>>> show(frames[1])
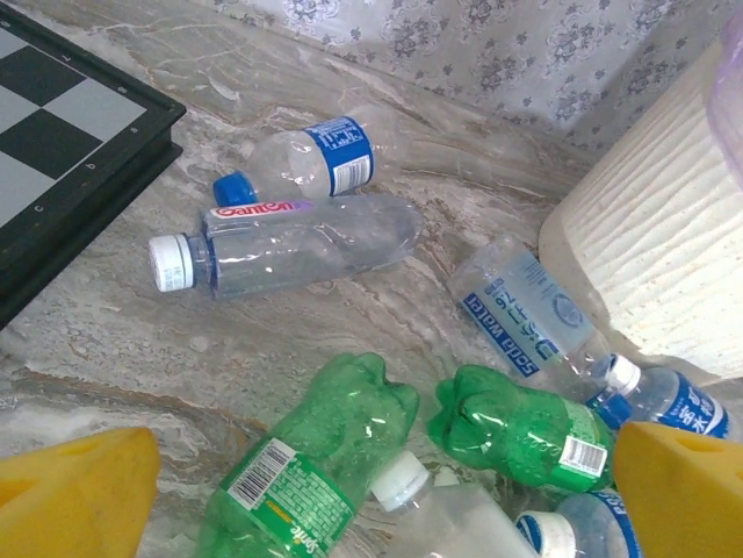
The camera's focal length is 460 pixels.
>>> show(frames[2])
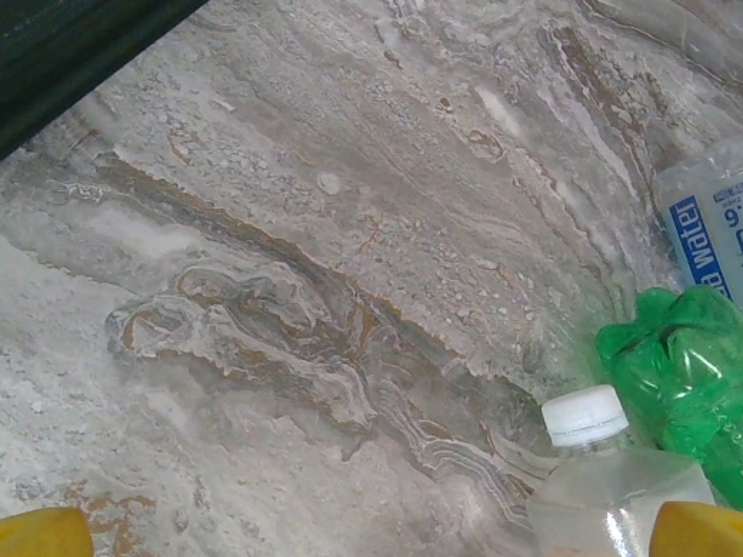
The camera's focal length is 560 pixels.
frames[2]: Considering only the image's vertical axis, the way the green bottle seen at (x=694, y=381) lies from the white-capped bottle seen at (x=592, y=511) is up.
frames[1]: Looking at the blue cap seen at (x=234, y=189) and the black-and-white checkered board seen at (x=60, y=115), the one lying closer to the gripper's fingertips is the blue cap.
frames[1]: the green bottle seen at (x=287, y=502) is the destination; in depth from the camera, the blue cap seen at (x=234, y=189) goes closer
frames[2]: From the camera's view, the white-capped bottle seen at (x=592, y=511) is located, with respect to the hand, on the right.
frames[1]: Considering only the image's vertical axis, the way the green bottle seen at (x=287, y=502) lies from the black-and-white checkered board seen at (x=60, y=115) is down.
